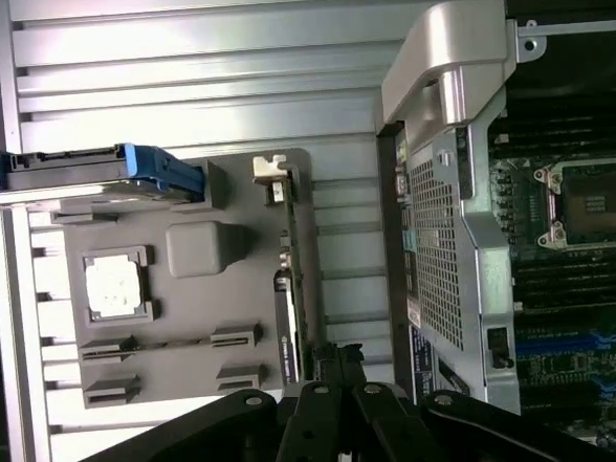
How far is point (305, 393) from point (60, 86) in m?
0.38

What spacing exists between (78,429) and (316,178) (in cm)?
31.4

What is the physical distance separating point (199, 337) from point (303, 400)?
0.923 ft

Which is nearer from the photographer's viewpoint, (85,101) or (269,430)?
(269,430)

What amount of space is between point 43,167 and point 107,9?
230 millimetres

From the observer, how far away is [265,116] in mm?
367

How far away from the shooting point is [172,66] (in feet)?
1.20

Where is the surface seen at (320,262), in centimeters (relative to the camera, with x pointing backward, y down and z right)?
(-36.6, 2.8, 1.1)

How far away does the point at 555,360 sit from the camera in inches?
13.64

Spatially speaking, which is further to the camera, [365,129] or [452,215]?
[365,129]

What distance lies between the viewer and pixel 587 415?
1.135ft

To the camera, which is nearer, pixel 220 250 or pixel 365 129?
pixel 220 250

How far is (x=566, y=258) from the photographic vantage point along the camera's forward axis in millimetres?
344

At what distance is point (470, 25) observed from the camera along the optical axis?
19.5cm

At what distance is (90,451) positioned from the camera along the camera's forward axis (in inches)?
14.68

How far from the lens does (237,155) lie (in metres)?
0.36

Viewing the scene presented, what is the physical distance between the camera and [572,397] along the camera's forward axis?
346 millimetres

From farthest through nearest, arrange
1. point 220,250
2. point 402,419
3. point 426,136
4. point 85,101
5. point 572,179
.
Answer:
1. point 85,101
2. point 572,179
3. point 426,136
4. point 220,250
5. point 402,419

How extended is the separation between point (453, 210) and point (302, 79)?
0.21 m

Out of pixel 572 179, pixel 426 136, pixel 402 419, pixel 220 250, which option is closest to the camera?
pixel 402 419

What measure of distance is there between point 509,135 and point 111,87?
34.8 centimetres

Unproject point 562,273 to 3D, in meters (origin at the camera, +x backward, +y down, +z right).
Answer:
(-0.343, 0.037, 0.216)

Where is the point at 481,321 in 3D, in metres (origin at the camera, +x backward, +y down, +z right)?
(-0.197, 0.044, 0.084)
